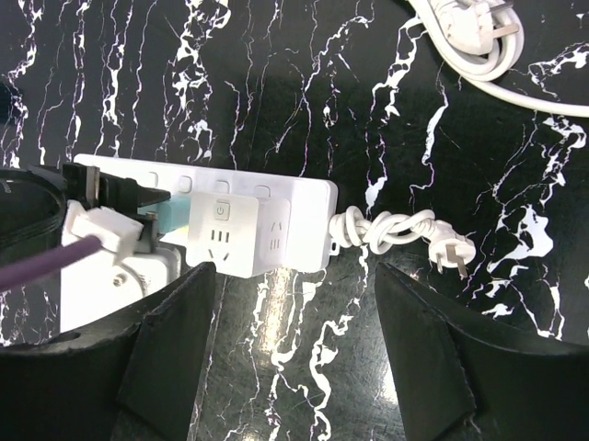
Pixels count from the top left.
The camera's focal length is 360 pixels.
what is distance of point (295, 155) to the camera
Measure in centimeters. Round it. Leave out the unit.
34
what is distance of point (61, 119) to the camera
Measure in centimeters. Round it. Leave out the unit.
45
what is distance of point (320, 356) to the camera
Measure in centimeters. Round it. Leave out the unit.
34
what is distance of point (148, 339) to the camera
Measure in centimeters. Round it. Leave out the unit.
8
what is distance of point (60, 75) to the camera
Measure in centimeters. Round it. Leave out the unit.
44
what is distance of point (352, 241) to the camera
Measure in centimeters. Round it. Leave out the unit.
29
